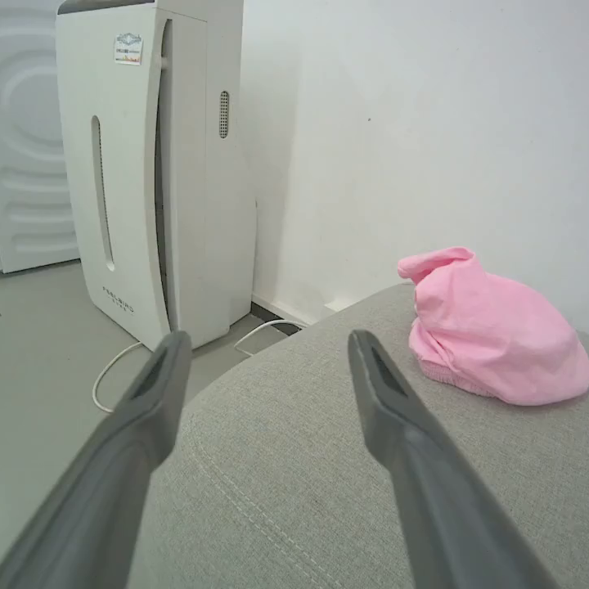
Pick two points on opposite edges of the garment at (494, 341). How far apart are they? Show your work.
Physical size ≈ 17.1 cm
Opposite edges: (414, 292), (581, 395)
Size in the image = sqrt((581 - 414)^2 + (395 - 292)^2) = 196 px
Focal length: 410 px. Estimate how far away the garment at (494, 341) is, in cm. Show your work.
Distance from the camera = focal length * physical size / size in the image = 410 * 17.1 / 196 = 35.8 cm
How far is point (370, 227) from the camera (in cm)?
89.5
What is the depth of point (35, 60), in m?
1.14
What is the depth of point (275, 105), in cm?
99.4
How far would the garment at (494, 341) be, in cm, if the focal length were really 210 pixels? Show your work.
Distance from the camera = focal length * physical size / size in the image = 210 * 17.1 / 196 = 18.3 cm
